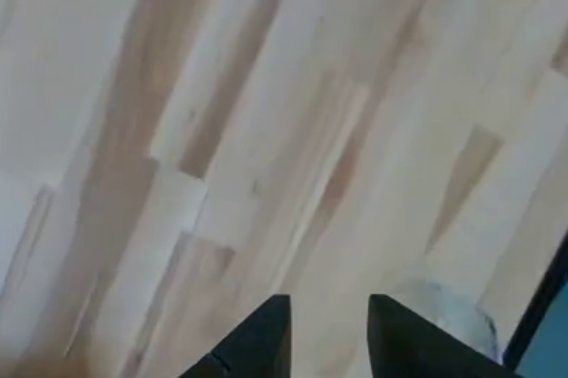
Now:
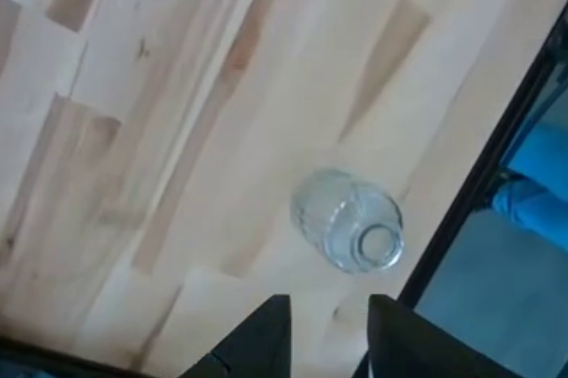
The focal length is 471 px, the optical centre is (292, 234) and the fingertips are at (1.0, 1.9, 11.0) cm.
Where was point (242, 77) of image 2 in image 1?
[340, 203]
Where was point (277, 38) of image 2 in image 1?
[370, 169]
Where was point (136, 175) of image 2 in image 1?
[247, 295]
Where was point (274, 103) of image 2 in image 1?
[368, 223]
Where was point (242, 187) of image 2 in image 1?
[339, 299]
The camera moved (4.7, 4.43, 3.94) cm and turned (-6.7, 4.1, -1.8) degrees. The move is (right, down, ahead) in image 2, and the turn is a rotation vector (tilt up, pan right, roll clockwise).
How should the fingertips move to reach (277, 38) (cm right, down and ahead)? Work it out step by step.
Match in image 1: (370, 169)
Lens distortion: small
With the camera's turn undone = (370, 169) rotated by (6.7, -4.1, 1.8) degrees = (340, 115)
Parallax in y = 115 - 38 = 77 px
Pixels from centre = 115 - 234 = -119 px
Depth = (focal length * move down - pixels from centre * move ahead) / parallax = (471 * 4.43 - (-119) * 3.94) / 77 = (2086.53 - (-468.86)) / 77 = 2555.39 / 77 = 33.2 cm
Right of the camera = (x - centre x) * depth / focal length = (277 - 292) * 33.2 / 471 = -1.1 cm
Down from the camera = (y - centre y) * depth / focal length = (38 - 234) * 33.2 / 471 = -13.8 cm
From the fingertips = (right, down, depth) - fingertips = (-1.1, -13.8, 33.2) - (1.0, 1.9, 11.0) = (-2.1, -15.7, 22.2) cm
Between the fingers? no
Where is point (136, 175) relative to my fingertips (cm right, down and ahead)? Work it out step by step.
Match in image 1: (247, 295)
Lens distortion: small
With the camera's turn undone = (247, 295) rotated by (6.7, -4.1, 1.8) degrees = (212, 238)
Parallax in x = 212 - 136 = 76 px
Pixels from centre = 212 - 292 = -80 px
Depth = (focal length * move right - pixels from centre * move ahead) / parallax = (471 * 4.7 - (-80) * 3.94) / 76 = (2213.7 - (-315.2)) / 76 = 2528.9 / 76 = 33.3 cm
Right of the camera = (x - centre x) * depth / focal length = (136 - 292) * 33.3 / 471 = -11.0 cm
Down from the camera = (y - centre y) * depth / focal length = (175 - 234) * 33.3 / 471 = -4.2 cm
From the fingertips = (right, down, depth) - fingertips = (-11.0, -4.2, 33.3) - (1.0, 1.9, 11.0) = (-12.0, -6.1, 22.3) cm
Between the fingers? no
